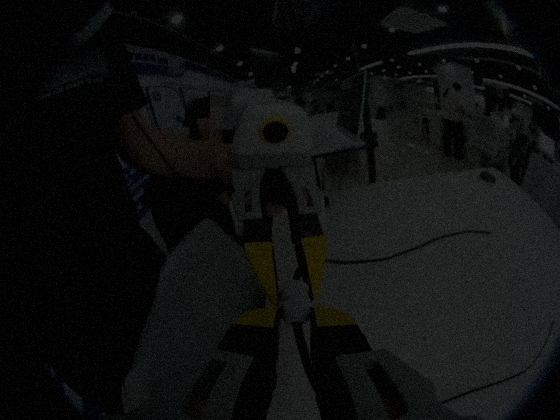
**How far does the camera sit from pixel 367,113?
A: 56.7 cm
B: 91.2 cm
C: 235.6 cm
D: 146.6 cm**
A

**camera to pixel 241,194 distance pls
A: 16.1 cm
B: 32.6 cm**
A

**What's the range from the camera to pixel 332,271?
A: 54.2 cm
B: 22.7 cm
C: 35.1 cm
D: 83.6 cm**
C

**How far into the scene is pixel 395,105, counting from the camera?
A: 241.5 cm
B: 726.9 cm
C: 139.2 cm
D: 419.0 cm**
D

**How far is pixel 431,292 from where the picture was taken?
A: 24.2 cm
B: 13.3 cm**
A

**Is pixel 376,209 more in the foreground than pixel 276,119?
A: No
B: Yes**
A

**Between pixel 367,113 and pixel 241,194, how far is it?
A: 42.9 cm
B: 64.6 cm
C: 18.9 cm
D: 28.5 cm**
B

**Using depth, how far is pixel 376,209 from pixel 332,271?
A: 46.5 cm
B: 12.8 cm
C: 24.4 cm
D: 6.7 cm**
C

